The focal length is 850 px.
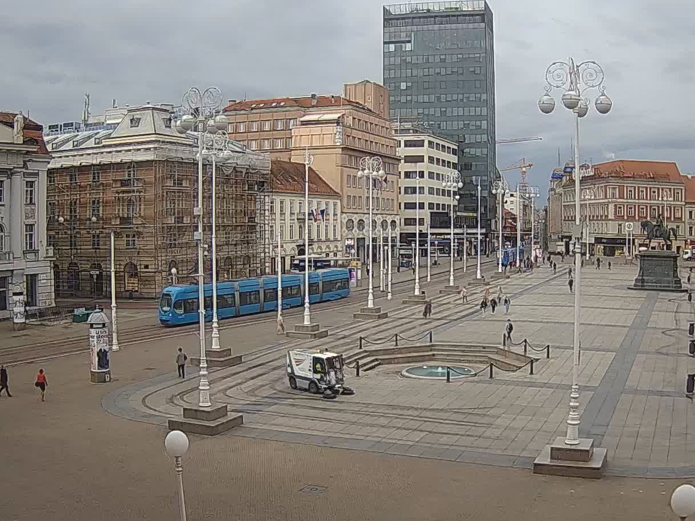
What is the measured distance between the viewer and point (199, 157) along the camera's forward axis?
89.0 feet

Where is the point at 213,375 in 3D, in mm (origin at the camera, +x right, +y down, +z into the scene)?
(-5477, 4713, 35019)

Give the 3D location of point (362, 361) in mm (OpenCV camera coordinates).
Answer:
(726, 4703, 39386)

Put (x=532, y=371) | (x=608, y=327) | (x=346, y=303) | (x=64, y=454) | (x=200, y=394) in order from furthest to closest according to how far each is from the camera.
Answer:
(x=346, y=303), (x=608, y=327), (x=532, y=371), (x=200, y=394), (x=64, y=454)

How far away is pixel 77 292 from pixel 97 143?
13.5 meters

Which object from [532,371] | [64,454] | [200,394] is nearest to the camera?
[64,454]

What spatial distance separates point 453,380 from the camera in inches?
1359

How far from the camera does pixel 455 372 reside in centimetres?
3768

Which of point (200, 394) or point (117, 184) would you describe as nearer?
point (200, 394)

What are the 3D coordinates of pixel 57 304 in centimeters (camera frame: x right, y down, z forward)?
(-2247, 343, 6680)

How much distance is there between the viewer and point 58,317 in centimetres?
5734

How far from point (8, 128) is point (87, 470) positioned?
133 ft

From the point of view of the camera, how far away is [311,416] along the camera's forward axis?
28.0 metres

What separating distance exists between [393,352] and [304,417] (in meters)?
13.6

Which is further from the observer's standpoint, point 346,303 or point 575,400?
point 346,303

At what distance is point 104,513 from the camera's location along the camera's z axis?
18.3 m

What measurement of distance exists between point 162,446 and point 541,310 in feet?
132

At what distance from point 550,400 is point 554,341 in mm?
14637

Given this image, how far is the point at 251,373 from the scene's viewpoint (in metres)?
35.7

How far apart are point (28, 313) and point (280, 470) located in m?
38.6

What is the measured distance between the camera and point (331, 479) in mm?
20568

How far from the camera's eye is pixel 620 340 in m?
44.7

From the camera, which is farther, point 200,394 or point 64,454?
point 200,394
